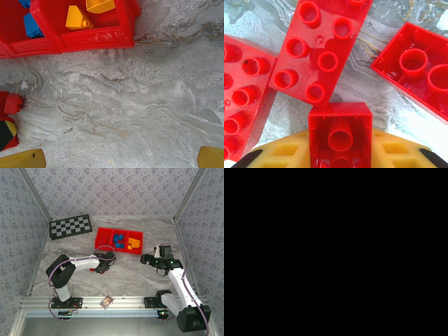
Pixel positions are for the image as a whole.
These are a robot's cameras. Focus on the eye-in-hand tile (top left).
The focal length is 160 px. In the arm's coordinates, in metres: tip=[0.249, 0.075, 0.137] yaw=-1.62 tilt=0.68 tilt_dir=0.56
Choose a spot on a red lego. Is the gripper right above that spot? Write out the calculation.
Red lego: pixel (7, 105)
Where the gripper would land: (160, 130)
Gap right in the picture ≈ -0.285 m
Gap up in the picture ≈ 0.042 m
Picture right, in the arm's axes = (cos(yaw), sin(yaw)) = (cos(-1.62), sin(-1.62)) = (-0.049, -0.999)
Picture up, in the arm's axes = (-sin(yaw), cos(yaw)) = (0.999, -0.049)
Move = gap right × picture right + gap up × picture up = -0.285 × (-0.049, -0.999) + 0.042 × (0.999, -0.049) = (0.056, 0.283) m
Goal = tip + move = (0.249, 0.075) + (0.056, 0.283) = (0.305, 0.358) m
Length of the move = √(0.056² + 0.283²) = 0.288 m
Lined up (within 0.02 m)? 0.288 ≥ 0.02, so no
